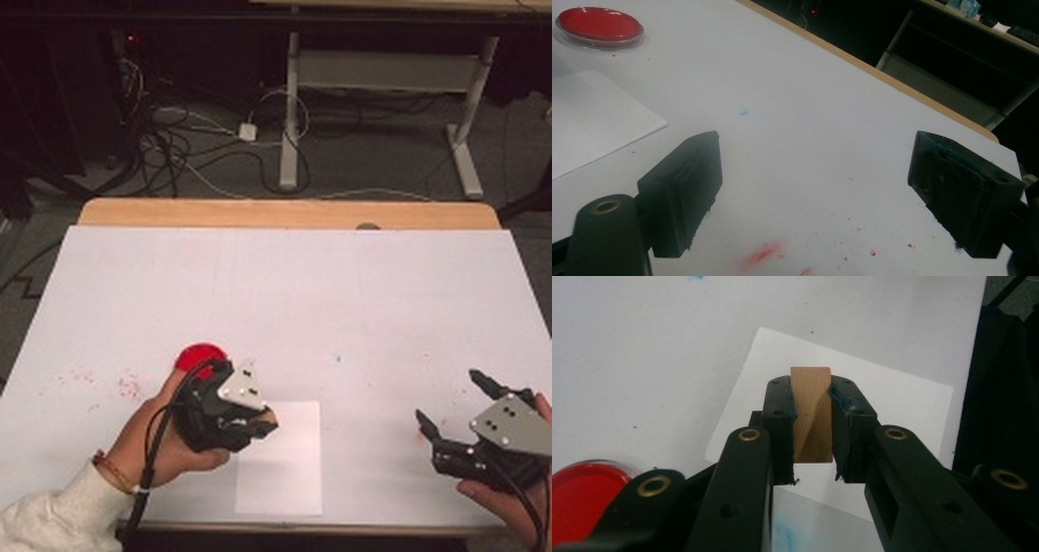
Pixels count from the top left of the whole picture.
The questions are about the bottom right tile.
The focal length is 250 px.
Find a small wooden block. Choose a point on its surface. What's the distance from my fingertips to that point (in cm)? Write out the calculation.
Where the fingertips would meet: pixel (806, 403), depth ≈ 10.8 cm
Small wooden block: pixel (812, 414), depth ≈ 10.2 cm
Forward = object depth - fingertip depth = 10.2 - 10.8 = -0.6 cm
Right of the fingertips ≈ 0.2 cm
Down from the fingertips ≈ 0.5 cm
Straight-line distance = sqrt(forward^2 + right^2 + down^2) = sqrt((-0.6)^2 + 0.2^2 + 0.5^2) = 0.8 cm
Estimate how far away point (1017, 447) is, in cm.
18.9
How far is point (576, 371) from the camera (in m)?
0.19
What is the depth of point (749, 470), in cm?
6.3
